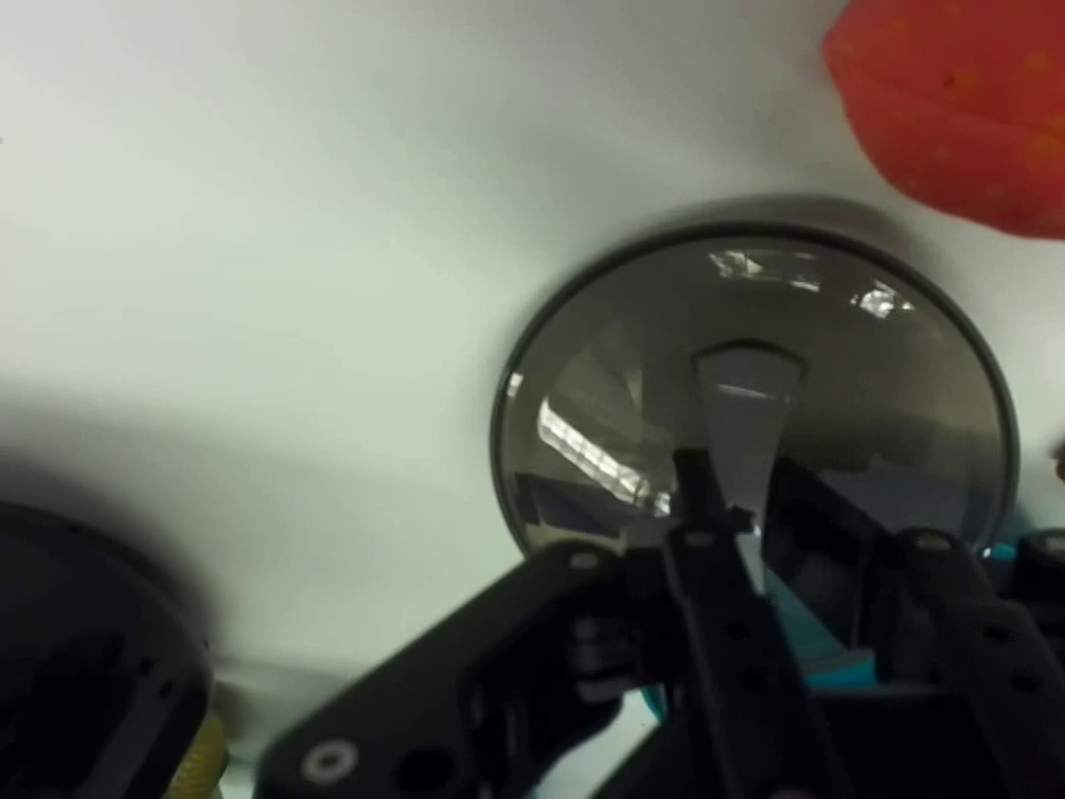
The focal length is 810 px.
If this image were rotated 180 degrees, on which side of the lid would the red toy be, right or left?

left

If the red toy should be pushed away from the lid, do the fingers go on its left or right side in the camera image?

left

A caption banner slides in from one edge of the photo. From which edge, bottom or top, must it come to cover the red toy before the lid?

top

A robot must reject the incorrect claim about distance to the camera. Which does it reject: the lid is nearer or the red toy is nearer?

the lid is nearer

